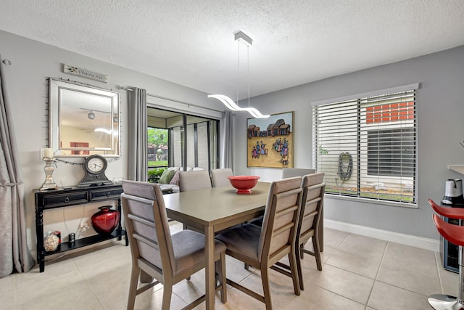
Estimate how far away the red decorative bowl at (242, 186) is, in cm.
218.6
